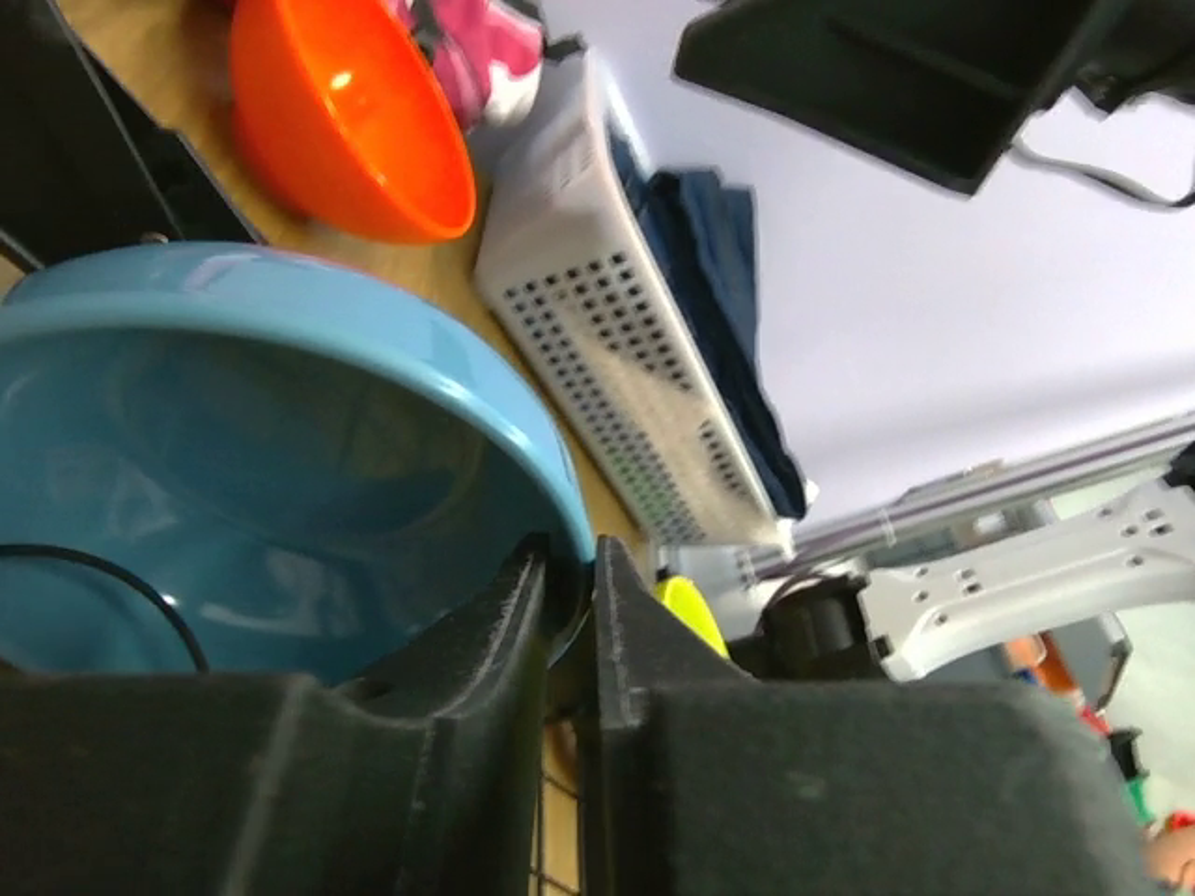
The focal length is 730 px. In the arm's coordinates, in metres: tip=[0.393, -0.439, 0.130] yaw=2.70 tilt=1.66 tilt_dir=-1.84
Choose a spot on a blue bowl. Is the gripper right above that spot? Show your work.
Blue bowl: pixel (258, 428)
Going straight down, the gripper lands at: (313, 645)
Gap right in the picture ≈ -0.046 m
Gap up in the picture ≈ 0.018 m
Picture right, in the arm's axes = (cos(yaw), sin(yaw)) = (cos(2.70), sin(2.70)) = (-0.904, 0.427)
Picture up, in the arm's axes = (-sin(yaw), cos(yaw)) = (-0.427, -0.904)
Move = gap right · picture right + gap up · picture up = -0.046 · (-0.904, 0.427) + 0.018 · (-0.427, -0.904) = (0.034, -0.036) m
Target = tip + move = (0.393, -0.439) + (0.034, -0.036) = (0.427, -0.475) m
Distance to move = √(0.034² + (-0.036)²) = 0.050 m
Lined up (within 0.02 m)? 0.050 ≥ 0.02, so no
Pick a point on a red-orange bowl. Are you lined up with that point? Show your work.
Red-orange bowl: pixel (305, 107)
Going straight down, the gripper lands at: (313, 645)
Gap right in the picture ≈ -0.086 m
Gap up in the picture ≈ 0.142 m
Picture right, in the arm's axes = (cos(yaw), sin(yaw)) = (cos(2.70), sin(2.70)) = (-0.904, 0.427)
Picture up, in the arm's axes = (-sin(yaw), cos(yaw)) = (-0.427, -0.904)
Move = gap right · picture right + gap up · picture up = -0.086 · (-0.904, 0.427) + 0.142 · (-0.427, -0.904) = (0.017, -0.165) m
Target = tip + move = (0.393, -0.439) + (0.017, -0.165) = (0.410, -0.604) m
Distance to move = √(0.017² + (-0.165)²) = 0.166 m
Lined up (within 0.02 m)? 0.166 ≥ 0.02, so no
